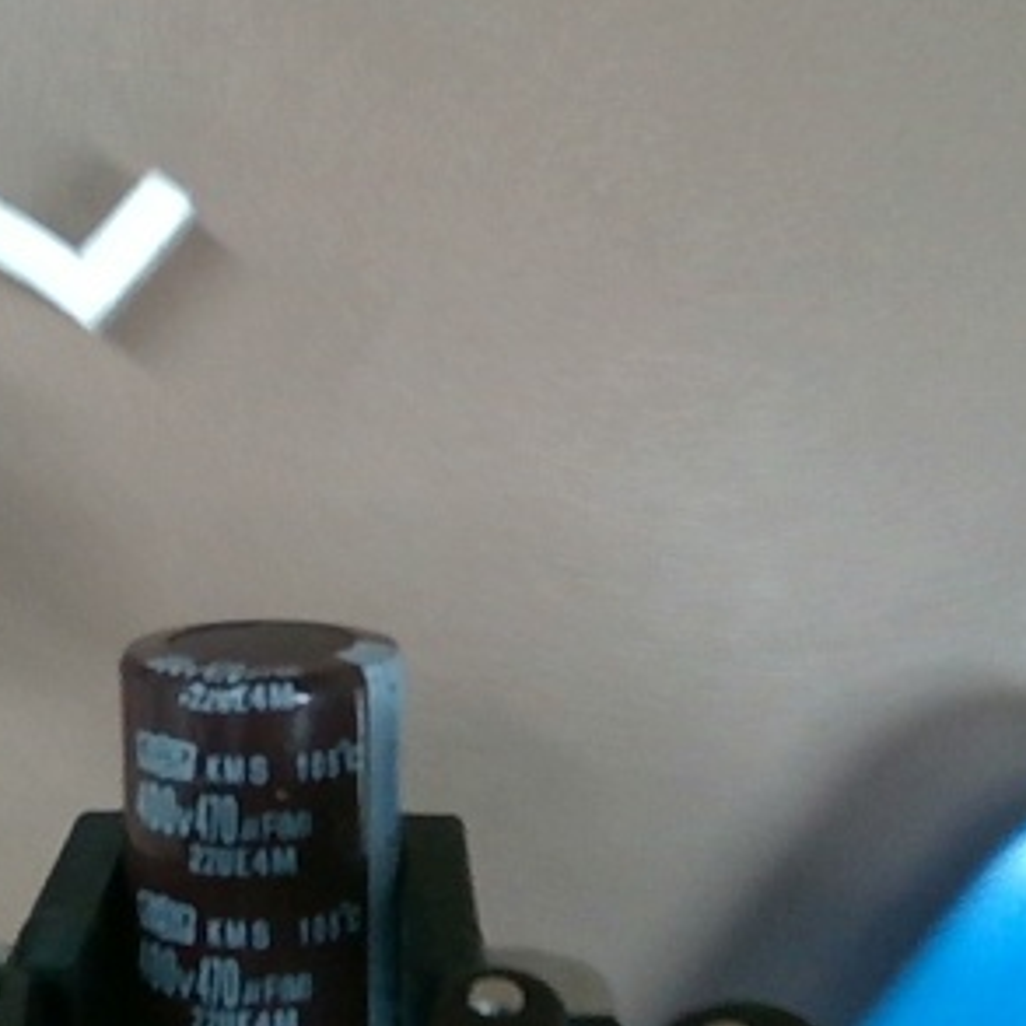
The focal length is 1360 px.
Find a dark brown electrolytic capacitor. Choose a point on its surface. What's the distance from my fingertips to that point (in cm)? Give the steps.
Where the fingertips would meet: pixel (265, 941), depth ≈ 16.4 cm
Dark brown electrolytic capacitor: pixel (257, 726), depth ≈ 13.1 cm
Forward = object depth - fingertip depth = 13.1 - 16.4 = -3.3 cm
Right of the fingertips ≈ 0.1 cm
Down from the fingertips ≈ -3.3 cm
Distance = √(forward² + right² + down²) = √((-3.3)² + 0.1² + (-3.3)²) = 4.7 cm
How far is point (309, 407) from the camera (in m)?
0.239
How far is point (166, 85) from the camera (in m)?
0.230
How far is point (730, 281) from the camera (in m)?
0.246
